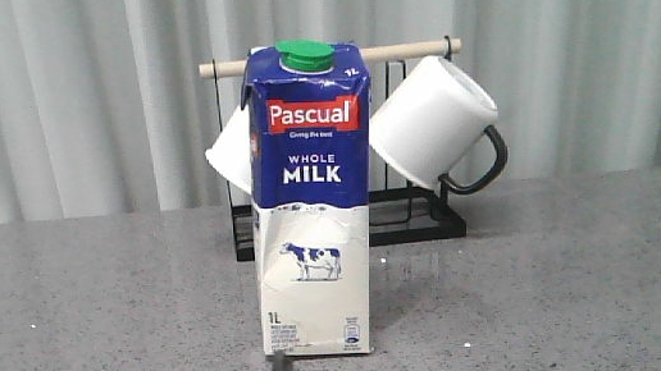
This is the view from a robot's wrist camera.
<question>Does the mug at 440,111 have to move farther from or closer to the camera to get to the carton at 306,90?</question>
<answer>closer</answer>
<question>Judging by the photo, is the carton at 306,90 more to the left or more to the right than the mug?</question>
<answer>left</answer>
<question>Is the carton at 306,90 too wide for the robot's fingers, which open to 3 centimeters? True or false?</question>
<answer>true</answer>
